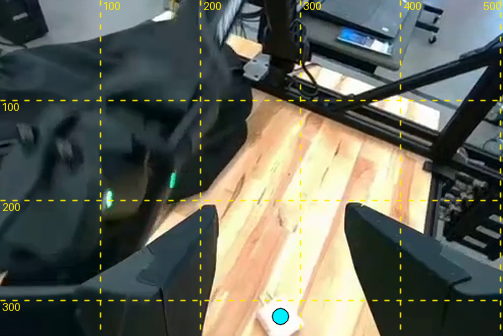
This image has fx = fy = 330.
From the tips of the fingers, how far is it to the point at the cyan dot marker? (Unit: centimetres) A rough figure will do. 36cm.
